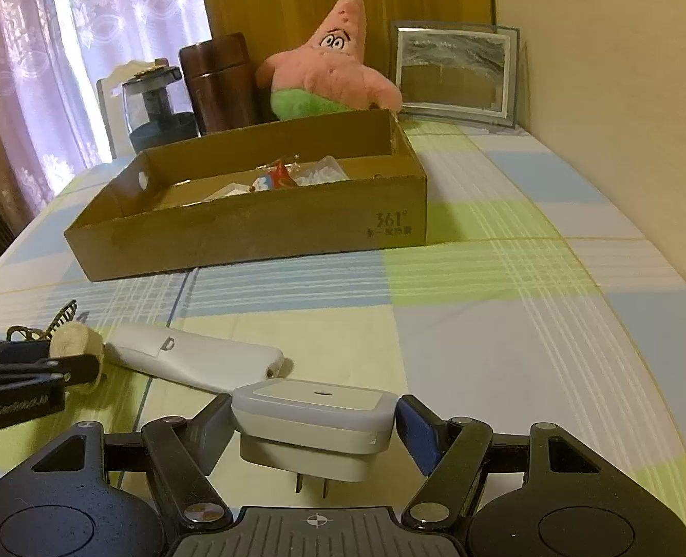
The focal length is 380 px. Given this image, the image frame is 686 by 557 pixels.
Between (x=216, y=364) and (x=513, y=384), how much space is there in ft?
0.602

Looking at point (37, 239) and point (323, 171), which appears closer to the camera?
point (323, 171)

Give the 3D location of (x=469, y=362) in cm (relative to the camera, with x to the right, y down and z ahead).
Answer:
(7.9, 5.1, 22.5)

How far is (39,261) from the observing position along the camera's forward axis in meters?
0.391

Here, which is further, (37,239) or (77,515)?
(37,239)

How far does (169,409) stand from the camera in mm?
216

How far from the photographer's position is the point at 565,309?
0.251 metres

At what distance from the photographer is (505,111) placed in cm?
52.6

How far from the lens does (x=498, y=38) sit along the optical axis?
48.6 centimetres

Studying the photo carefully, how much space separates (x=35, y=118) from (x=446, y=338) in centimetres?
195.4

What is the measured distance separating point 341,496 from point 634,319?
24.9cm

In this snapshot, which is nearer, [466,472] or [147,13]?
[466,472]

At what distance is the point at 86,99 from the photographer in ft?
4.093

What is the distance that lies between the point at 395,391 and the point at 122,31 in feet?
5.496

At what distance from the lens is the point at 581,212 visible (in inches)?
13.84

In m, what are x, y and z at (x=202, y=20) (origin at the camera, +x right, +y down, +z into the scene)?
(-0.525, -1.033, 1.192)

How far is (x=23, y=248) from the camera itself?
43.2 cm

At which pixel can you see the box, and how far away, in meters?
(256,227), 0.307 meters

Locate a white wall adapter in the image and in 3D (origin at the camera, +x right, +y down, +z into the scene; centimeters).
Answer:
[315, 419], at (-0.8, 4.3, 11.1)
